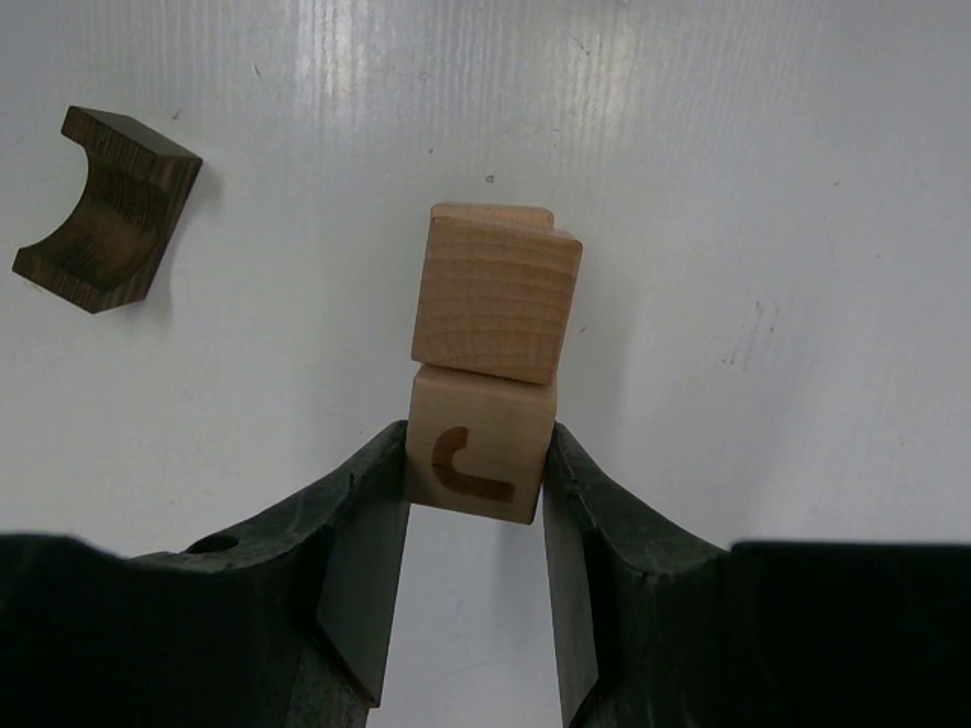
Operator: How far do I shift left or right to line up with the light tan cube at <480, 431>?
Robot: 2 millimeters right.
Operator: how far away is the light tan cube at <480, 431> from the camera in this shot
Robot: 123 millimeters.
